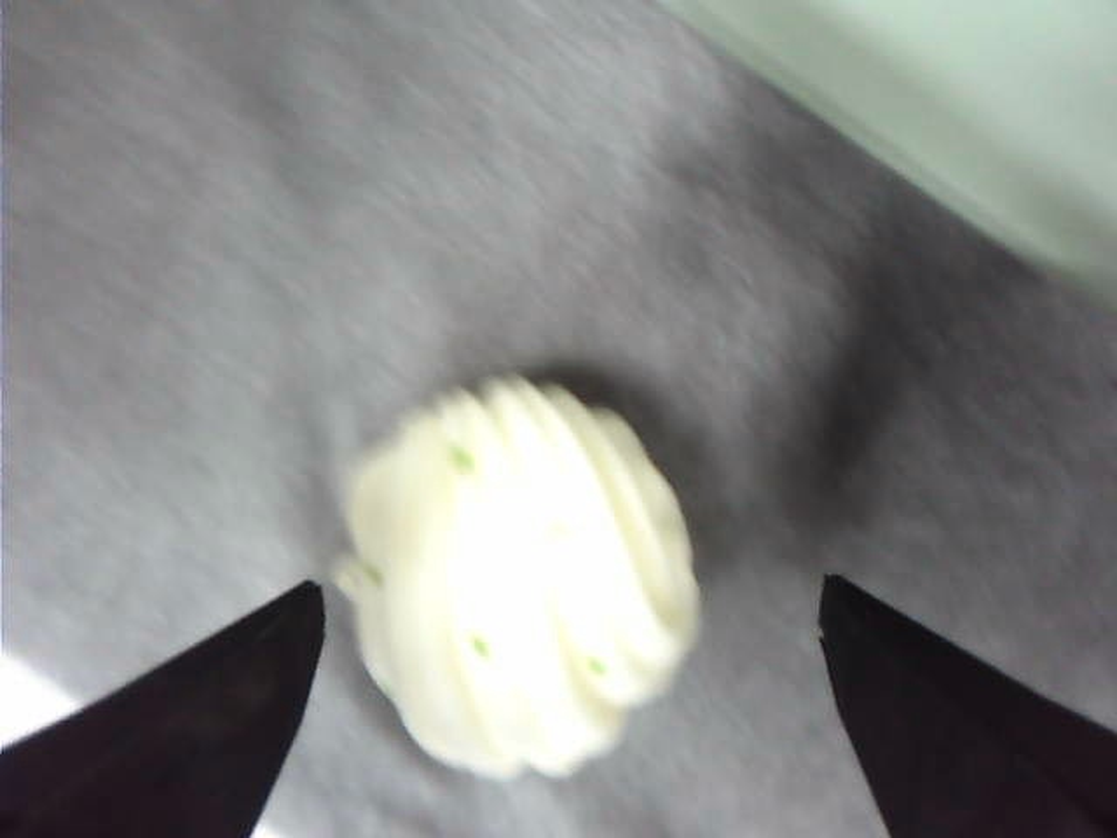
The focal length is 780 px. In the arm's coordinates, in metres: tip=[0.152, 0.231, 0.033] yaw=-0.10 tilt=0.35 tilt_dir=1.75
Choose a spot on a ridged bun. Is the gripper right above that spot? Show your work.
Ridged bun: pixel (520, 596)
Going straight down, the gripper lands at: (578, 605)
Offset right in the image ≈ -0.006 m
Offset up in the image ≈ 0.004 m
Image right, in the arm's axes = (cos(yaw), sin(yaw)) = (cos(-0.10), sin(-0.10)) = (0.995, -0.100)
Image up, in the arm's axes = (-sin(yaw), cos(yaw)) = (0.100, 0.995)
Move = offset right * image right + offset up * image up = -0.006 * (0.995, -0.100) + 0.004 * (0.100, 0.995) = (-0.006, 0.005) m
Goal = tip + move = (0.152, 0.231) + (-0.006, 0.005) = (0.146, 0.236) m
Distance to move = sqrt((-0.006)^2 + 0.005^2) = 0.008 m
Lined up (within 0.02 m)? 0.008 < 0.02, so yes
